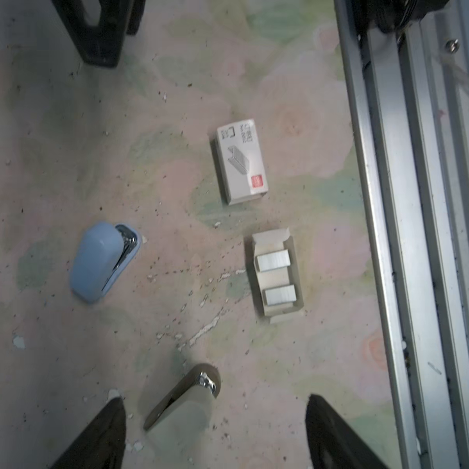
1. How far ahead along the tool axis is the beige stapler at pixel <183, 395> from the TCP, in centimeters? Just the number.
7.1
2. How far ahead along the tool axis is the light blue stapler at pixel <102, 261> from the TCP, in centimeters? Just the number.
10.4
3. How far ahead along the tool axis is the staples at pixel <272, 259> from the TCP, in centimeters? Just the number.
12.5
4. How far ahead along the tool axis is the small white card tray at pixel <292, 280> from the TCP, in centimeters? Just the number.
12.0
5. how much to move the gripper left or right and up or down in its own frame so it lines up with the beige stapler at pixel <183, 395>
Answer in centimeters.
2.2 to the left; 8.7 down
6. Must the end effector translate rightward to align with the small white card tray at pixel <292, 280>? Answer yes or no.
Yes
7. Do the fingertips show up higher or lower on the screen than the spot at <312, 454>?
Higher
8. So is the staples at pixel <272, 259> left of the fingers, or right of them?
right
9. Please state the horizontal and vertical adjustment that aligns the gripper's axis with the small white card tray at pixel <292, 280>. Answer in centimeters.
6.5 to the right; 2.5 down
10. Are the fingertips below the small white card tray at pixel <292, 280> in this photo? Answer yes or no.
Yes
